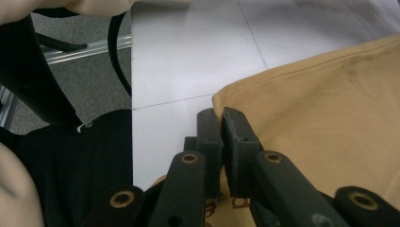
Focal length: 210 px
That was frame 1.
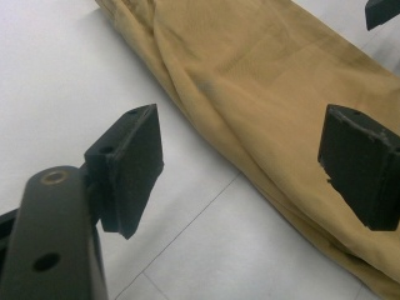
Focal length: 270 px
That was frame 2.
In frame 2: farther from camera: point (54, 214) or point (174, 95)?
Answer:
point (174, 95)
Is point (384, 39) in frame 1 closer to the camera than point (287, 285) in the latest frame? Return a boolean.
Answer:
false
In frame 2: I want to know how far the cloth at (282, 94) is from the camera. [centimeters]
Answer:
18.7 cm
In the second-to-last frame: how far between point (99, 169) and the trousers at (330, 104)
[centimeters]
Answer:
21.9 cm
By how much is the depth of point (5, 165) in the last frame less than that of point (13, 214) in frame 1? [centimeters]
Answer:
2.6 cm
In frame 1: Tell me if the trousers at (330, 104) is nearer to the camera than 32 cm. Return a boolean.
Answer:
true
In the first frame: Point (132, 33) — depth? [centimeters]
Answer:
19.1 cm
